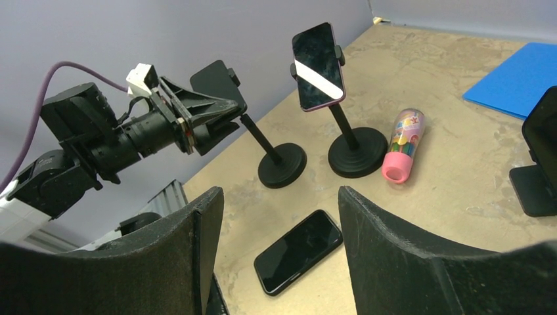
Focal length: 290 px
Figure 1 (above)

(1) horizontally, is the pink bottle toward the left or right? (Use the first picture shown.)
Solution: Right.
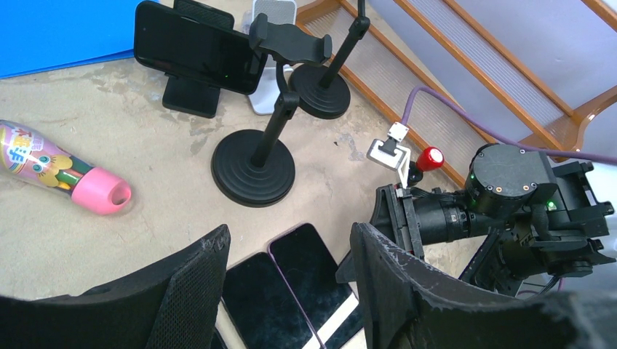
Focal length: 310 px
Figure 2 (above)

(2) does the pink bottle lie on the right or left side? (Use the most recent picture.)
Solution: Left.
